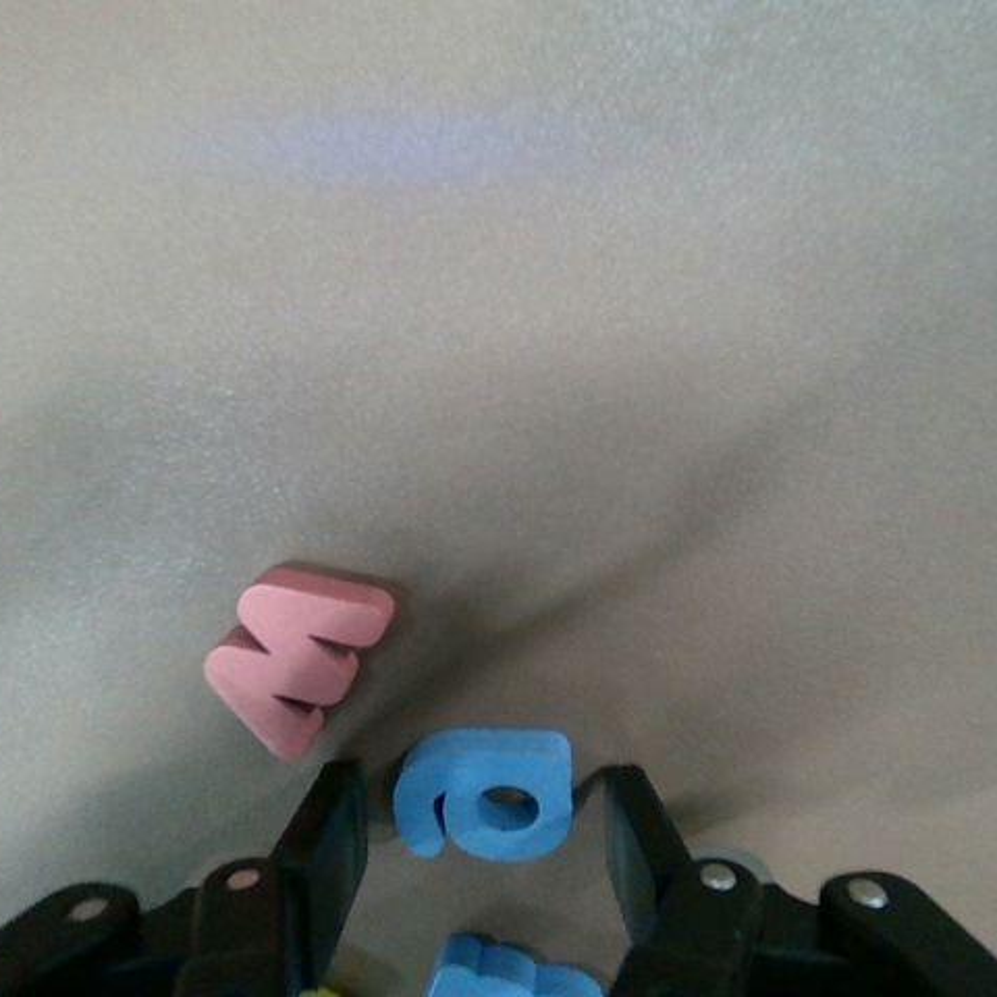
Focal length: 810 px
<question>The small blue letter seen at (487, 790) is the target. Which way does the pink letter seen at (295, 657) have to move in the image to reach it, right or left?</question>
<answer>right</answer>
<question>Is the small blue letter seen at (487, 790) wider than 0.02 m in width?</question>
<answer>yes</answer>
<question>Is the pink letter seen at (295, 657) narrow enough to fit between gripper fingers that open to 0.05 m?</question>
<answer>yes</answer>
